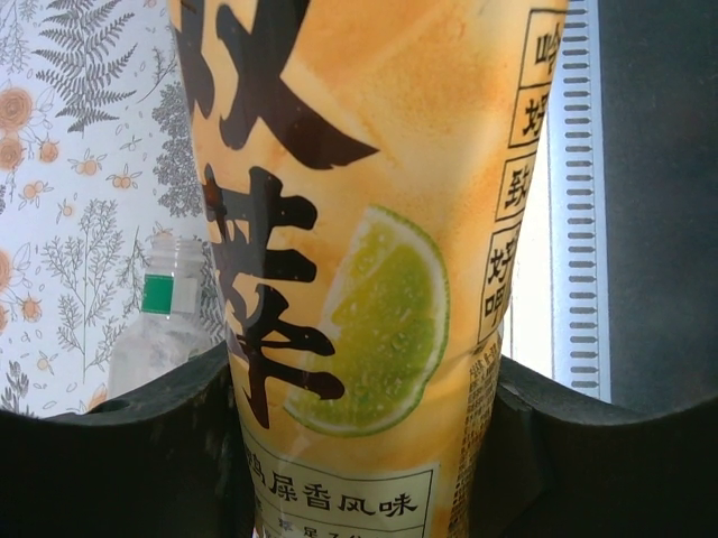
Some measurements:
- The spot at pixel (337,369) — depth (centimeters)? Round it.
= 7
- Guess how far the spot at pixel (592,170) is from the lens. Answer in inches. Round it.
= 13
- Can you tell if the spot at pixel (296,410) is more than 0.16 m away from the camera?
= No.
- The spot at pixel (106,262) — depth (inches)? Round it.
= 15
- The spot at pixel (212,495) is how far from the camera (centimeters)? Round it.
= 8
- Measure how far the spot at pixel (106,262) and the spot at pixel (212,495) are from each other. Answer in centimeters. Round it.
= 35
